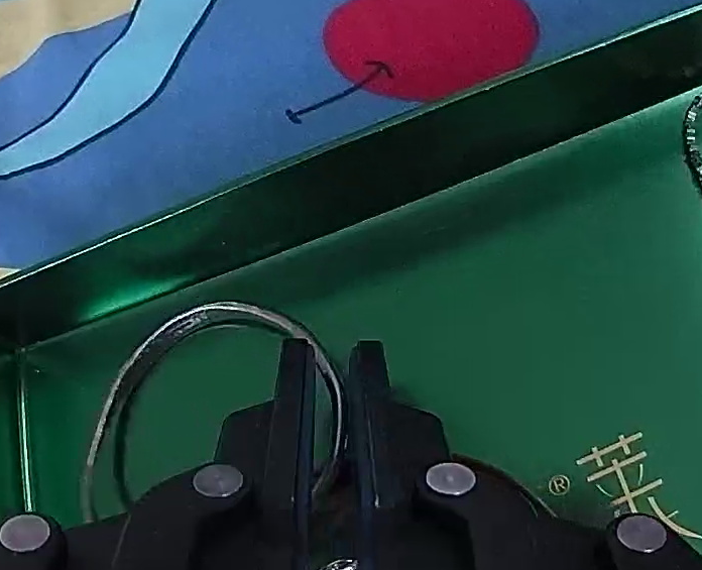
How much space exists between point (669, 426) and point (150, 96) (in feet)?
0.626

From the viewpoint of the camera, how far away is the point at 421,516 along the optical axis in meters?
0.081

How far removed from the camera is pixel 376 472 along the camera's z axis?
0.287 ft

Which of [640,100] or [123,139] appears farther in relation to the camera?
[123,139]

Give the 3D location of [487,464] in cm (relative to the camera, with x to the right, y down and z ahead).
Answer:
(2.9, 3.9, 12.8)

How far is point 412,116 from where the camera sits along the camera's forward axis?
0.442 ft

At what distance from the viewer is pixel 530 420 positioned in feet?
0.429

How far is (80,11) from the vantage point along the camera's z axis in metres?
0.254

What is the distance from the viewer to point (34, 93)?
0.234m

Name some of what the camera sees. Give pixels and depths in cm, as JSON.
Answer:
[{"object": "green tray", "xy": [413, 152], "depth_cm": 14.5}, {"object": "bed", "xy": [130, 72], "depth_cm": 21.6}]

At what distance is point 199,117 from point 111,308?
6.9 cm

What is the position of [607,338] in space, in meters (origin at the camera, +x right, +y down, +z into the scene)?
(0.058, 0.013, 0.133)

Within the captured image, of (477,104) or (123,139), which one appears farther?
(123,139)

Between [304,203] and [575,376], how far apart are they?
2.99 inches

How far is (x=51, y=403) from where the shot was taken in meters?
0.161

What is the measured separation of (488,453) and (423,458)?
4.4 cm

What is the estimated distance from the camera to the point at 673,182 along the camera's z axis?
0.143 metres
